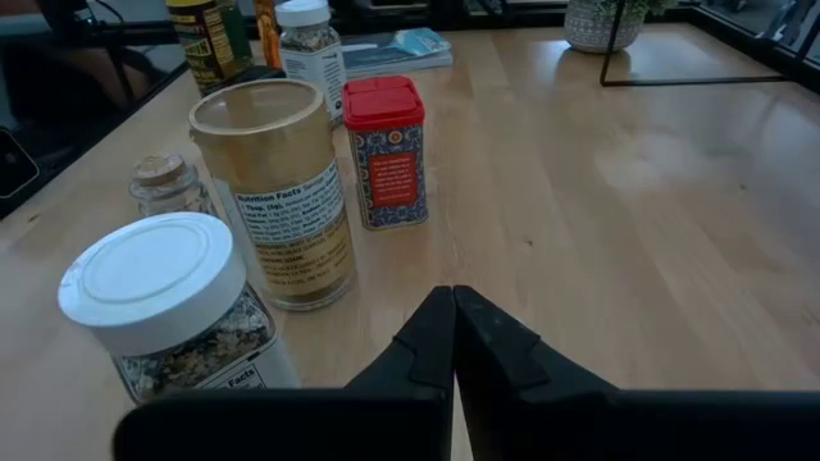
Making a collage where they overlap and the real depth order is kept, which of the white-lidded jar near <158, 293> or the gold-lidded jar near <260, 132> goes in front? the white-lidded jar
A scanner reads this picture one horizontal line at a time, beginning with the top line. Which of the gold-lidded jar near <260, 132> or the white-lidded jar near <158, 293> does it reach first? the gold-lidded jar
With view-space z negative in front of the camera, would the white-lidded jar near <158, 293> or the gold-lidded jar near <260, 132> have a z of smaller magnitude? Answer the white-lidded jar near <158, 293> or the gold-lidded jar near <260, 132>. the white-lidded jar
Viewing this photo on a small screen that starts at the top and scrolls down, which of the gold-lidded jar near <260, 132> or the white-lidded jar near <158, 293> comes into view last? the white-lidded jar
